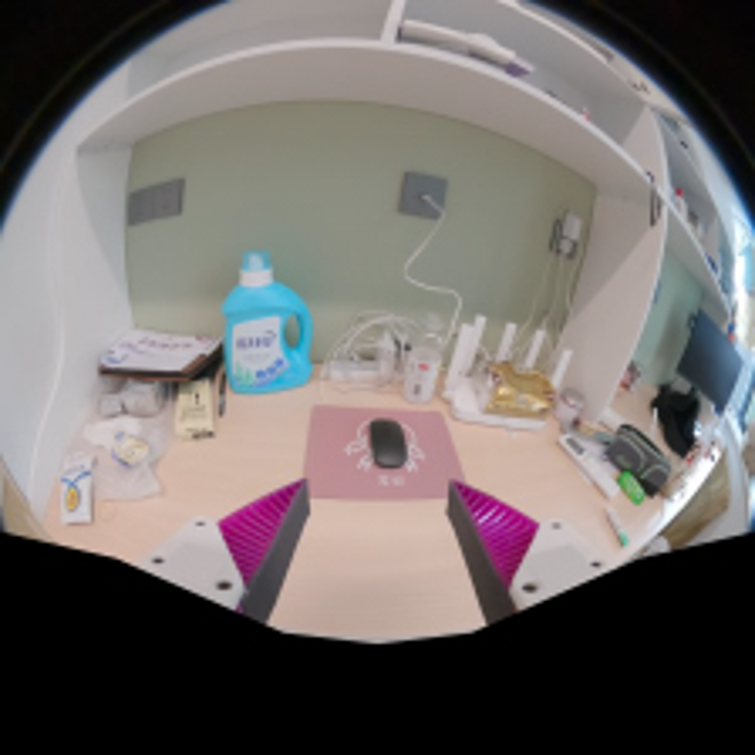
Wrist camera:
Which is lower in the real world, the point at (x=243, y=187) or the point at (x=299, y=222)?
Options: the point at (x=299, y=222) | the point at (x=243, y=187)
the point at (x=299, y=222)
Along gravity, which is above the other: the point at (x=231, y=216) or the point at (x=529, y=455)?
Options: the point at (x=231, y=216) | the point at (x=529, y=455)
the point at (x=231, y=216)
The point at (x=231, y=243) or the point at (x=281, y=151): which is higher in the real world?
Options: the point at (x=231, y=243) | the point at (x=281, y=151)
the point at (x=281, y=151)
